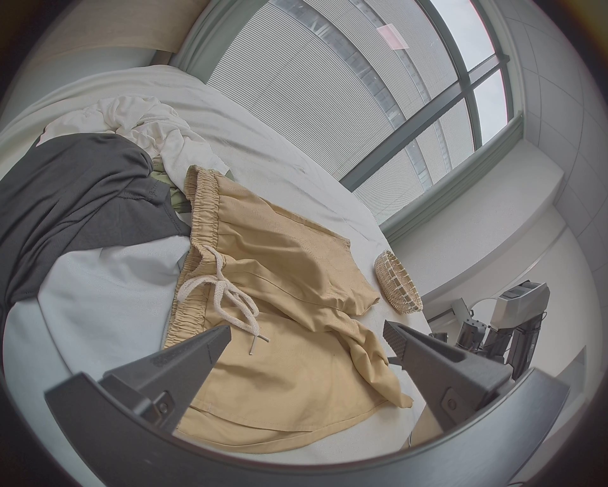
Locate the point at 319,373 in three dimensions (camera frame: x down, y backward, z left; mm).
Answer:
(190, -199, -25)

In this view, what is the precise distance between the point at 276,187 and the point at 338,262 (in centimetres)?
25.7

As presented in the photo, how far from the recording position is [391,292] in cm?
47.9

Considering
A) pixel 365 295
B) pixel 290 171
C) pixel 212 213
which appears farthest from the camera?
pixel 290 171

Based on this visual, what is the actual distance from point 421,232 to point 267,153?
6.439 feet

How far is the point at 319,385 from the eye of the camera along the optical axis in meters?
0.186

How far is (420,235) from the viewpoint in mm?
1707

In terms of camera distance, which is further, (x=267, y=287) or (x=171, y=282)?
(x=267, y=287)

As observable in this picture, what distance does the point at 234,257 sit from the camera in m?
0.183

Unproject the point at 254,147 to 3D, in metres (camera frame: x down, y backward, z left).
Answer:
(-0.311, -0.475, 0.157)

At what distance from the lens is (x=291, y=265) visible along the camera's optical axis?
0.215m

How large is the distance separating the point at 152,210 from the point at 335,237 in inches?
17.28

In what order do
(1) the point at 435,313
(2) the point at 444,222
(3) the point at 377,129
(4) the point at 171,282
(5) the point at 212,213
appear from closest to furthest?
(4) the point at 171,282
(5) the point at 212,213
(3) the point at 377,129
(2) the point at 444,222
(1) the point at 435,313

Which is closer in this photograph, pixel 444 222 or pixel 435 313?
pixel 444 222

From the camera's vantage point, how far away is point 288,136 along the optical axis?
3.498ft

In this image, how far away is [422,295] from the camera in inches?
60.47

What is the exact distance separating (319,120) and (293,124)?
0.632 feet

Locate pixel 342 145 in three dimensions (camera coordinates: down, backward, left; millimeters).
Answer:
(-790, -1190, -321)

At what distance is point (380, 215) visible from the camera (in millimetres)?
1715

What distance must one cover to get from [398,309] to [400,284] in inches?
4.33

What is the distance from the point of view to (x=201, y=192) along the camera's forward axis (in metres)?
0.172

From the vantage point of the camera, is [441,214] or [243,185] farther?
[441,214]
